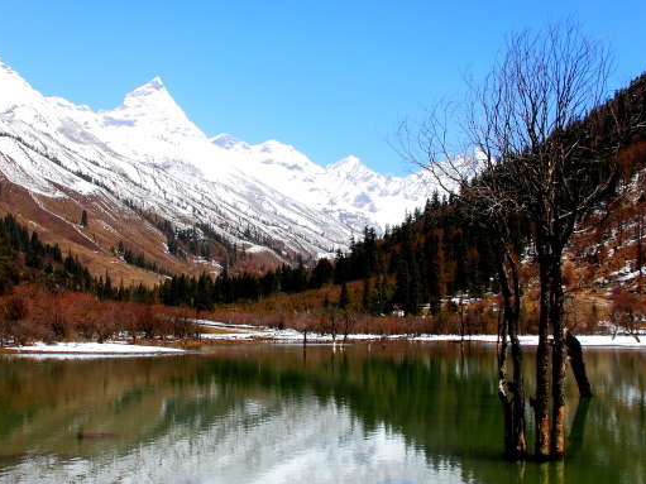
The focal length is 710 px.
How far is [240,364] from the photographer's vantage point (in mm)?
64209

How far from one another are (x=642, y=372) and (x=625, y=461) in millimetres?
34562

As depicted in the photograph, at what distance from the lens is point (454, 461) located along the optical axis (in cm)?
1854

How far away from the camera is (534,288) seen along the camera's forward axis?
1739 inches

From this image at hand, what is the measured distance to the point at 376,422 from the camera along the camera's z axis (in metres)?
26.6

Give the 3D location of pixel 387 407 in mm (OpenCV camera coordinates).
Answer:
(2942, 7508, 31311)

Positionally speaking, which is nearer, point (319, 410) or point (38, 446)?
point (38, 446)

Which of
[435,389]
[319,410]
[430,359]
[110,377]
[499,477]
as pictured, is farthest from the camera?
[430,359]

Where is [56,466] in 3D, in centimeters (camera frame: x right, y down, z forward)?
(-687, 584, 1823)

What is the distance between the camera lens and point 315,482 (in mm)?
16728

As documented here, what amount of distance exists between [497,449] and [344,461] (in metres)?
4.56

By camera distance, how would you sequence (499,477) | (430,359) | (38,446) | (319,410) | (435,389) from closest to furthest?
(499,477), (38,446), (319,410), (435,389), (430,359)

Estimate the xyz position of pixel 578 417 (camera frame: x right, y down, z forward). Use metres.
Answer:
(9.96, 6.86, 26.62)

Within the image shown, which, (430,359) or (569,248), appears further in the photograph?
(430,359)

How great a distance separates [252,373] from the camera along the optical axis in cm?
5312

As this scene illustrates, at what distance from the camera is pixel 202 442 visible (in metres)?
22.2

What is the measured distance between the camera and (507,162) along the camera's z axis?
17993mm

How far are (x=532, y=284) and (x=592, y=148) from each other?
107 feet

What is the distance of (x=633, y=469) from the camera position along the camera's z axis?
16942 millimetres

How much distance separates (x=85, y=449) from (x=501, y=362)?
13.3 metres

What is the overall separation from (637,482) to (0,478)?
15.0m

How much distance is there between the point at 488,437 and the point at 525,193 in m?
8.75
